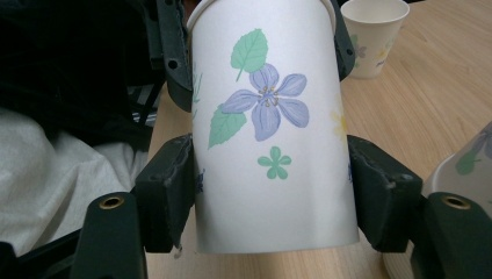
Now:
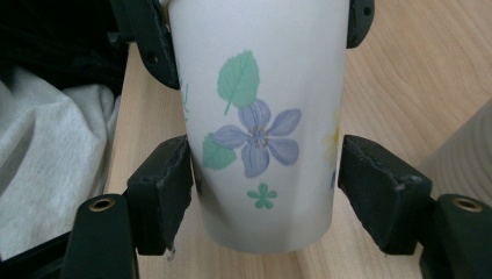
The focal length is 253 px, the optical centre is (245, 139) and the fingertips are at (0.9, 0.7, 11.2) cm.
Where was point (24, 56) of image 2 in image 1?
[71, 123]
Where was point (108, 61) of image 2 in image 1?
[132, 123]
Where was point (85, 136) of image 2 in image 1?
[116, 187]
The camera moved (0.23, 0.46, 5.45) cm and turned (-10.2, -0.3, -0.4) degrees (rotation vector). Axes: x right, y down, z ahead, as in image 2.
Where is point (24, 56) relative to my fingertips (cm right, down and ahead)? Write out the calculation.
In image 1: (71, 123)
Lens distortion: small
With the camera's turn undone = (71, 123) rotated by (10.2, 0.3, 0.4) degrees = (68, 76)
Shift in x = 68 - 24 = 44 px
Pixels from centre = 68 - 245 = -177 px
Depth = (focal length * move right - pixels from centre * move ahead) / shift = (253 * 0.23 - (-177) * 5.45) / 44 = (58.19 - (-964.65)) / 44 = 1022.84 / 44 = 23.2 cm
Right of the camera ~ -20.4 cm
Down from the camera ~ -7.7 cm
Offset = (right, down, depth) - fingertips = (-20.4, -7.7, 23.2) - (0.9, 0.7, 11.2) = (-21.3, -8.4, 12.0) cm
If I closed now, would that point be between the fingertips? no
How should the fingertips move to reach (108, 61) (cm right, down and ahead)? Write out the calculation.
In image 1: (132, 123)
Lens distortion: small
With the camera's turn undone = (132, 123) rotated by (10.2, 0.3, 0.4) degrees = (131, 76)
Shift in x = 131 - 108 = 23 px
Pixels from centre = 131 - 245 = -114 px
Depth = (focal length * move right - pixels from centre * move ahead) / shift = (253 * 0.23 - (-114) * 5.45) / 23 = (58.19 - (-621.3)) / 23 = 679.49 / 23 = 29.5 cm
Right of the camera ~ -16.1 cm
Down from the camera ~ -9.2 cm
Offset = (right, down, depth) - fingertips = (-16.1, -9.2, 29.5) - (0.9, 0.7, 11.2) = (-17.0, -9.9, 18.3) cm
If I closed now, would that point be between the fingertips? no
